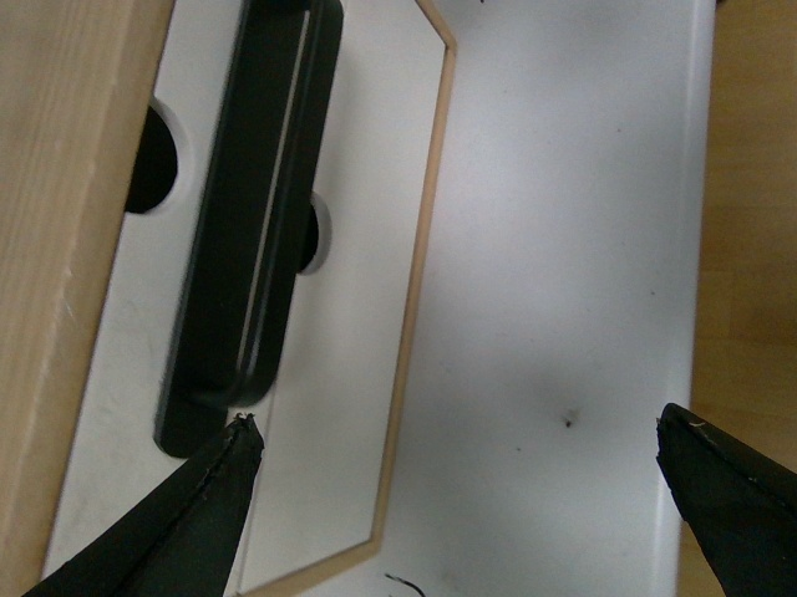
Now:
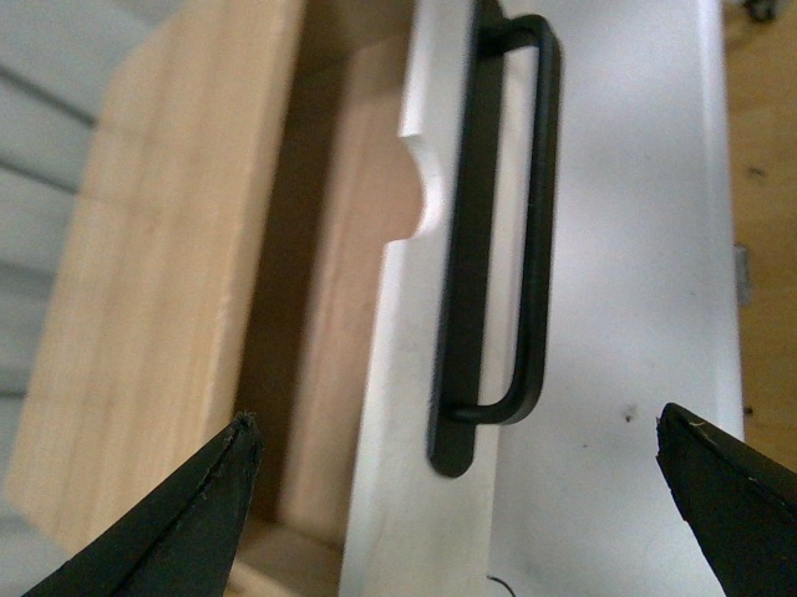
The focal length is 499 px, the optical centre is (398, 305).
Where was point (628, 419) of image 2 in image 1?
[568, 425]
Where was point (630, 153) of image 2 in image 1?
[600, 123]
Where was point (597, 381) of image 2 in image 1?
[538, 379]
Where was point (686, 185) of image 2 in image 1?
[658, 168]
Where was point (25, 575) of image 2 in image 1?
out of view
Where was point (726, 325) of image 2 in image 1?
[683, 331]
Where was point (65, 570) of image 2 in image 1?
on the gripper
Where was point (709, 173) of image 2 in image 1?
[684, 157]
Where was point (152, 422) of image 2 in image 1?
out of view
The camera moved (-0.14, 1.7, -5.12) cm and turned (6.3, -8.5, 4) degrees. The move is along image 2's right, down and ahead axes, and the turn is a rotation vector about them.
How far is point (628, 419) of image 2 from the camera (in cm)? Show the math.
Match in image 1: (568, 425)
Lens distortion: small
Without the rotation = (568, 425) rotated by (-6.3, 8.5, -4) degrees = (674, 479)
Disparity in y = 479 - 419 = 60 px
Pixels from centre = 479 - 305 = 174 px
Depth = (focal length * move down - pixels from centre * move ahead) / disparity = (499 * 1.7 - 174 * (-5.12)) / 60 = (848.3 - (-890.88)) / 60 = 1739.18 / 60 = 29.0 cm
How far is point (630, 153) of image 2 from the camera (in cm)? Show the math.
Match in image 1: (600, 123)
Lens distortion: small
Without the rotation = (600, 123) rotated by (-6.3, 8.5, -4) degrees = (671, 156)
Disparity in x = 671 - 630 = 41 px
Pixels from centre = 671 - 398 = 273 px
Depth = (focal length * move right - pixels from centre * move ahead) / disparity = (499 * (-0.14) - 273 * (-5.12)) / 41 = (-69.86 - (-1397.76)) / 41 = 1327.9 / 41 = 32.4 cm
